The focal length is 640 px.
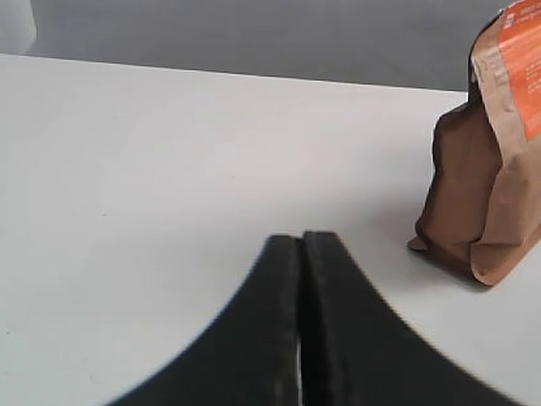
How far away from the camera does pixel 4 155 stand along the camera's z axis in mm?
534

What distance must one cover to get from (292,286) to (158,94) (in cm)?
55.6

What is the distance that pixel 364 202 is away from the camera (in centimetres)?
48.3

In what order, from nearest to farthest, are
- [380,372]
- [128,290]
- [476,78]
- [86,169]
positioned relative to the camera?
[380,372], [476,78], [128,290], [86,169]

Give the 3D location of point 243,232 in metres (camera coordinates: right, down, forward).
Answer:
(-0.019, 0.020, 0.454)

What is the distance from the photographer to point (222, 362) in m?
0.075

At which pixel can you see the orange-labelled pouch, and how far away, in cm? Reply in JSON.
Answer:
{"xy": [501, 145], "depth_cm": 35.3}

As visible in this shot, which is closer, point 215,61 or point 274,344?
point 274,344

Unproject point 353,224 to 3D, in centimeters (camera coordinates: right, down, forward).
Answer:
(6.0, 1.5, 46.1)

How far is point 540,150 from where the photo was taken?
1.232 ft

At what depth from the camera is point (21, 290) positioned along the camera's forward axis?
40.5cm

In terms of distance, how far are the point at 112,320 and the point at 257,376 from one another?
1.085ft

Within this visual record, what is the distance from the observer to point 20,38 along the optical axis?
0.876 metres

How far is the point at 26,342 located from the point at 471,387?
34.5cm

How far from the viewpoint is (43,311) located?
15.42 inches

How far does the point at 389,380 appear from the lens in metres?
0.071

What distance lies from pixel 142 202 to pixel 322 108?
0.209 meters

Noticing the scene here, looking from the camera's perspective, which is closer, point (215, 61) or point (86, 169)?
point (86, 169)
